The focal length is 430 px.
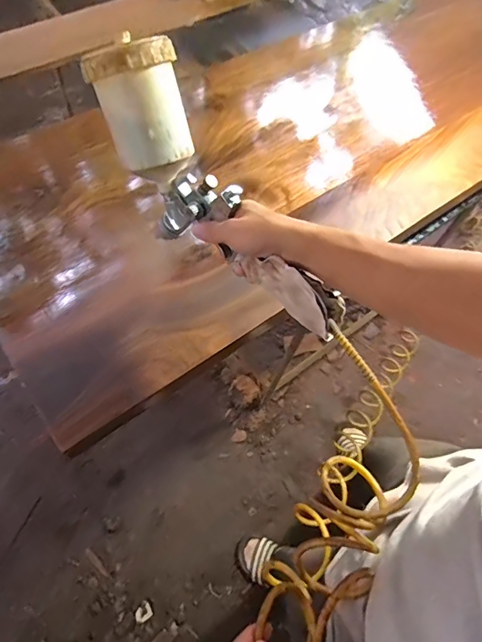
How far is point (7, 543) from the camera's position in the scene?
129.9 cm

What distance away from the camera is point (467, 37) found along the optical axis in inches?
39.90

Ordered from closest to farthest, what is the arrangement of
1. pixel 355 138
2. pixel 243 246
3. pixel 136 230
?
1. pixel 243 246
2. pixel 136 230
3. pixel 355 138

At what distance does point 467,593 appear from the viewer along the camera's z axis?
0.320 meters

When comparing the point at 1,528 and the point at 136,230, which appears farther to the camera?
the point at 1,528

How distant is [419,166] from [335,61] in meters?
0.291

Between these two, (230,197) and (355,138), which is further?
(355,138)

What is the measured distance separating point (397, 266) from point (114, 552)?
1.275 m

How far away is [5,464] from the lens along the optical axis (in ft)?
4.568

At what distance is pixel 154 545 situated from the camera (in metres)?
1.305

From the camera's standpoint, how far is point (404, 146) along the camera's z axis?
0.867 meters

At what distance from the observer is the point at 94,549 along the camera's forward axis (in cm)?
128.6

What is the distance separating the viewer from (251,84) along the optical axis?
3.157 ft

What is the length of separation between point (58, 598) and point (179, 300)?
108.4cm

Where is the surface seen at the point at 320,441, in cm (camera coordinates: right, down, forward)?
(28.0, 42.6, 150.8)

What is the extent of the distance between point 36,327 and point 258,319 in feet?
1.072

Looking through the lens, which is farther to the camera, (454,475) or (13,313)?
(13,313)

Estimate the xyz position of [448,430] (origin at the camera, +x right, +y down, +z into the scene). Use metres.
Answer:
(0.771, 0.406, 1.591)

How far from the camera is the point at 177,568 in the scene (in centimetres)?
129.3

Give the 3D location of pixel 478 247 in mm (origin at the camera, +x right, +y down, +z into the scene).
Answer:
(1117, -348, 2011)

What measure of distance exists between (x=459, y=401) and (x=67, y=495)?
140.1 centimetres

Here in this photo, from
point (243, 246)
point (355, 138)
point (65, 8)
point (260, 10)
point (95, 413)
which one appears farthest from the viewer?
point (260, 10)

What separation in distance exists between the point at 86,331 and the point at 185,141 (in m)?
0.321
